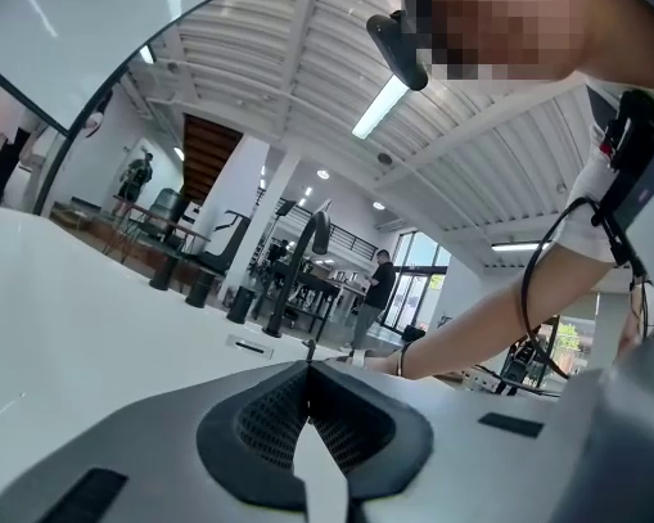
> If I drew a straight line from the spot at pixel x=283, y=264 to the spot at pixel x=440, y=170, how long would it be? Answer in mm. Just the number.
2642
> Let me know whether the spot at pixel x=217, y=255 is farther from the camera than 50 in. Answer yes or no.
Yes.
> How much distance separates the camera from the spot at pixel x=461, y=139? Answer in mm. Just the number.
1736
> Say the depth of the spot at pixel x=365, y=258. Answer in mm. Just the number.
5494
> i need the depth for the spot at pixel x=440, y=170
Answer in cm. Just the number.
253.4
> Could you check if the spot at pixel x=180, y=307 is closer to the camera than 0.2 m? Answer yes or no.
No.
